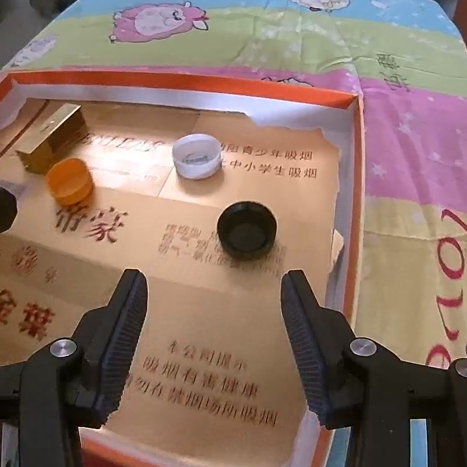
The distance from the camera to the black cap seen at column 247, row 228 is 19 centimetres.
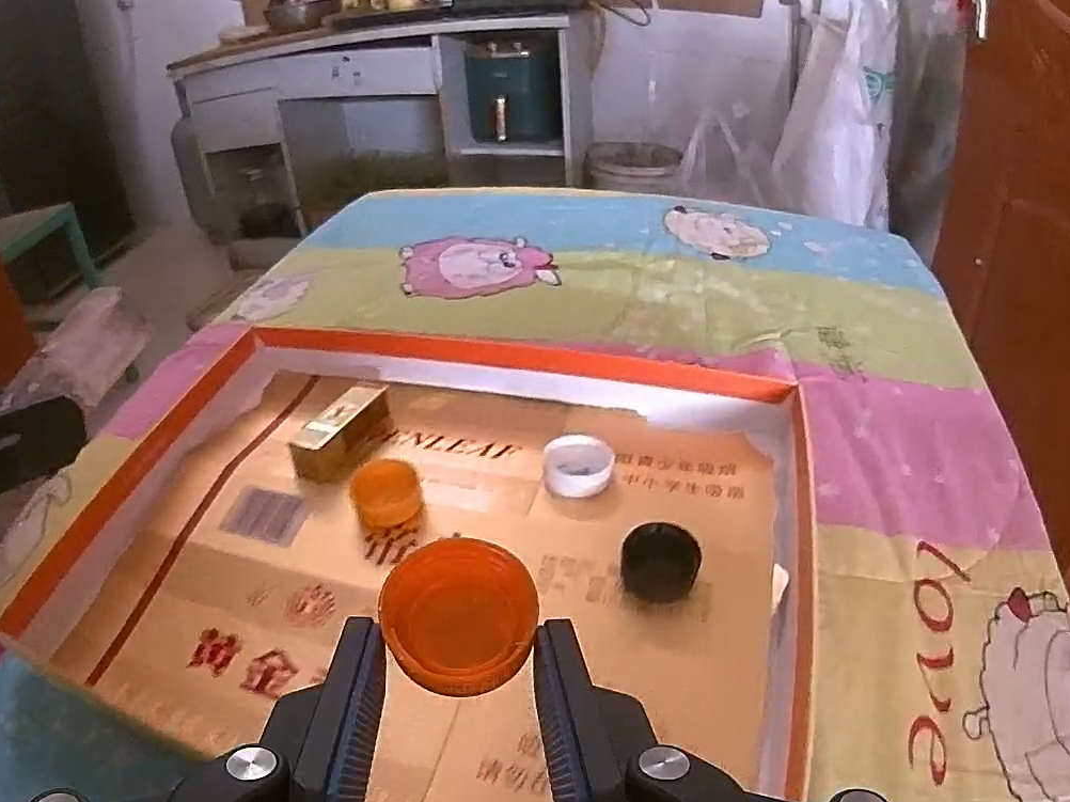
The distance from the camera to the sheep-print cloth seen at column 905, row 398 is 32 centimetres.
